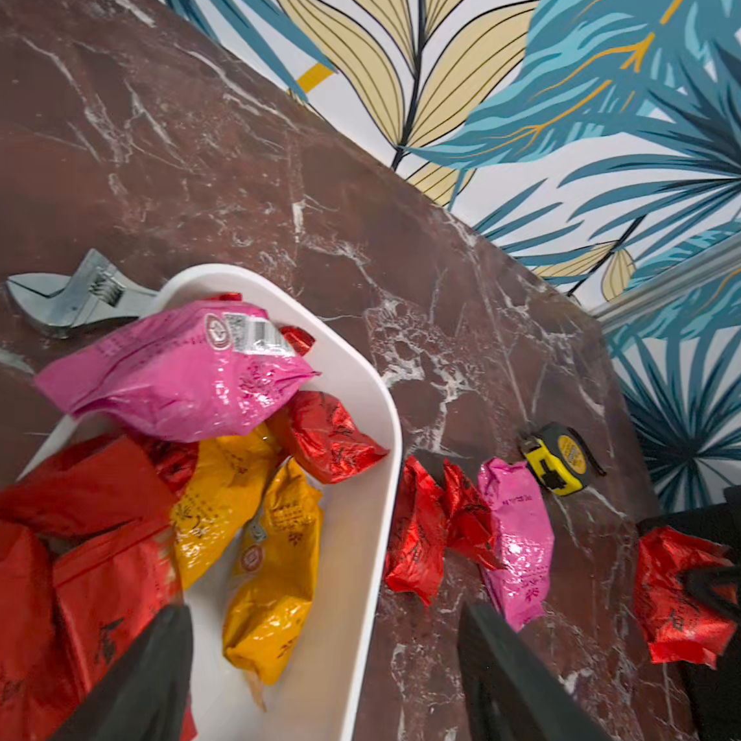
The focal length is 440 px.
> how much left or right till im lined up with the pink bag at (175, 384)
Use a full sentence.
I need to move sideways to line up with the pink bag at (175, 384), and the move is 5.3 centimeters to the left.
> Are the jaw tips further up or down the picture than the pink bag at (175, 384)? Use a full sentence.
The jaw tips are further down in the picture.
